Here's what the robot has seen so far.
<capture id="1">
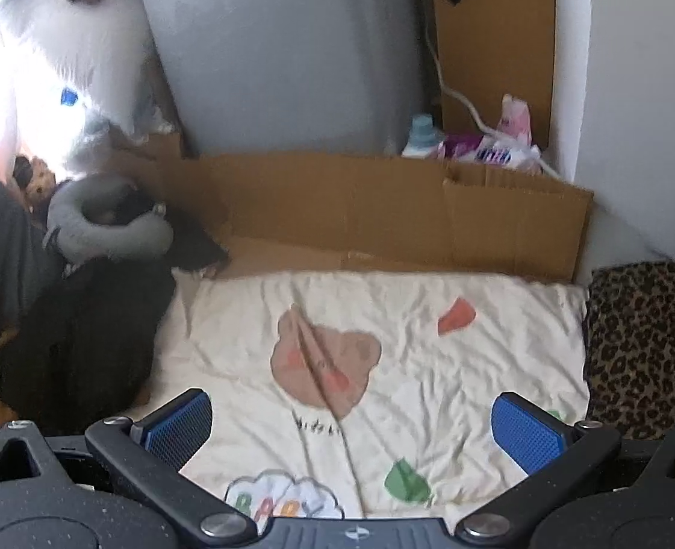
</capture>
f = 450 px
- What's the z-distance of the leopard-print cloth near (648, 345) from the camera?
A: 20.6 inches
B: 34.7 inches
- A: 20.6 inches
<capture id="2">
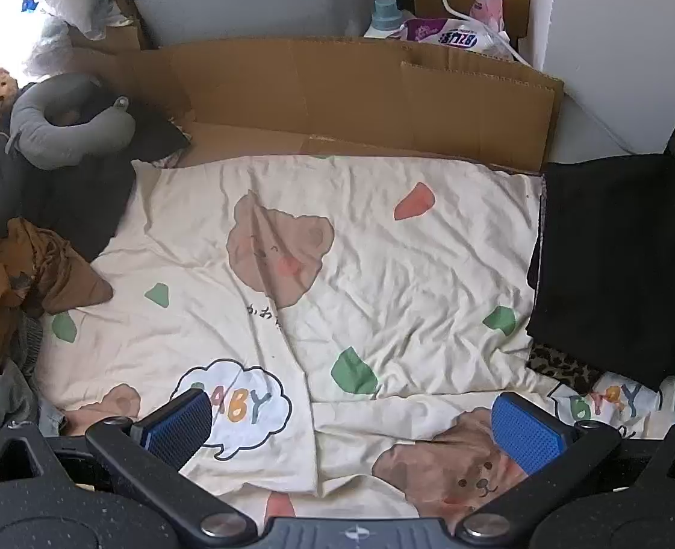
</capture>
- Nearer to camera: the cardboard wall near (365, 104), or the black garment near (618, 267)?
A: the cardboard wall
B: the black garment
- B: the black garment
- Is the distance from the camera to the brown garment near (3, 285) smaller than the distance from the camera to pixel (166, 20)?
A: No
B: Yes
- B: Yes
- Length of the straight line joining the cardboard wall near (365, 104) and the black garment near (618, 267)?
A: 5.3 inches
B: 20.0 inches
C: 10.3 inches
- B: 20.0 inches
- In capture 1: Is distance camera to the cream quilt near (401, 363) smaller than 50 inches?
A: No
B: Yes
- B: Yes
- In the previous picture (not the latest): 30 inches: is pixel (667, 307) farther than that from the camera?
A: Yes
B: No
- B: No
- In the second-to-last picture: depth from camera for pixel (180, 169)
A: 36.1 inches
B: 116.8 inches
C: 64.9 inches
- A: 36.1 inches
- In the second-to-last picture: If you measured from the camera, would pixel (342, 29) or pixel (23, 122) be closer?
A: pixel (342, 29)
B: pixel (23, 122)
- A: pixel (342, 29)
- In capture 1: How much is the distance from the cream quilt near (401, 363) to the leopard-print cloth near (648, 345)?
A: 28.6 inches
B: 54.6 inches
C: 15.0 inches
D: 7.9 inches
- C: 15.0 inches
